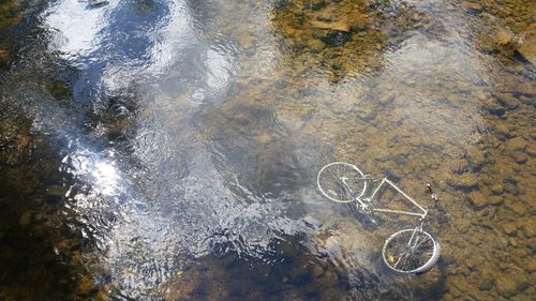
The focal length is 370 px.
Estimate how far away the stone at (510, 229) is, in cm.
698.8
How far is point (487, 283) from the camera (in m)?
6.398
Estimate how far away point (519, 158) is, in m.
7.896
